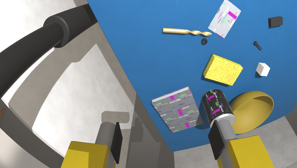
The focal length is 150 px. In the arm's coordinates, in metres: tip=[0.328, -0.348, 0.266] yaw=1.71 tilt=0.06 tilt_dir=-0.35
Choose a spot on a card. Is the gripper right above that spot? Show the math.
Card: at (224, 19)
Going straight down, the gripper lands at: (158, 24)
Offset right in the picture ≈ 0.158 m
Offset up in the picture ≈ 0.026 m
Picture right, in the arm's axes = (cos(yaw), sin(yaw)) = (cos(1.71), sin(1.71)) = (-0.139, 0.990)
Picture up, in the arm's axes = (-sin(yaw), cos(yaw)) = (-0.990, -0.139)
Move = offset right * picture right + offset up * picture up = 0.158 * (-0.139, 0.990) + 0.026 * (-0.990, -0.139) = (-0.048, 0.153) m
New position = tip + move = (0.328, -0.348) + (-0.048, 0.153) = (0.280, -0.195) m
Distance to move = sqrt((-0.048)^2 + 0.153^2) = 0.160 m
Lined up (within 0.02 m)? 0.160 >= 0.02, so no
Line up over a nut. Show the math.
Nut: at (205, 42)
Going straight down, the gripper lands at: (158, 24)
Offset right in the picture ≈ 0.116 m
Offset up in the picture ≈ -0.037 m
Picture right, in the arm's axes = (cos(yaw), sin(yaw)) = (cos(1.71), sin(1.71)) = (-0.139, 0.990)
Picture up, in the arm's axes = (-sin(yaw), cos(yaw)) = (-0.990, -0.139)
Move = offset right * picture right + offset up * picture up = 0.116 * (-0.139, 0.990) + (-0.037) * (-0.990, -0.139) = (0.021, 0.120) m
New position = tip + move = (0.328, -0.348) + (0.021, 0.120) = (0.349, -0.228) m
Distance to move = sqrt(0.021^2 + 0.120^2) = 0.122 m
Lined up to begin with (within 0.02 m)? 0.122 >= 0.02, so no
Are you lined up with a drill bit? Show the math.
Drill bit: at (185, 31)
Going straight down, the gripper lands at: (158, 24)
Offset right in the picture ≈ 0.061 m
Offset up in the picture ≈ -0.013 m
Picture right, in the arm's axes = (cos(yaw), sin(yaw)) = (cos(1.71), sin(1.71)) = (-0.139, 0.990)
Picture up, in the arm's axes = (-sin(yaw), cos(yaw)) = (-0.990, -0.139)
Move = offset right * picture right + offset up * picture up = 0.061 * (-0.139, 0.990) + (-0.013) * (-0.990, -0.139) = (0.004, 0.062) m
New position = tip + move = (0.328, -0.348) + (0.004, 0.062) = (0.332, -0.286) m
Distance to move = sqrt(0.004^2 + 0.062^2) = 0.062 m
Lined up (within 0.02 m)? 0.062 >= 0.02, so no
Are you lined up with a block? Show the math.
Block: at (275, 21)
Going straight down, the gripper lands at: (158, 24)
Offset right in the picture ≈ 0.316 m
Offset up in the picture ≈ 0.053 m
Picture right, in the arm's axes = (cos(yaw), sin(yaw)) = (cos(1.71), sin(1.71)) = (-0.139, 0.990)
Picture up, in the arm's axes = (-sin(yaw), cos(yaw)) = (-0.990, -0.139)
Move = offset right * picture right + offset up * picture up = 0.316 * (-0.139, 0.990) + 0.053 * (-0.990, -0.139) = (-0.096, 0.305) m
New position = tip + move = (0.328, -0.348) + (-0.096, 0.305) = (0.232, -0.043) m
Distance to move = sqrt((-0.096)^2 + 0.305^2) = 0.320 m
Lined up (within 0.02 m)? 0.320 >= 0.02, so no
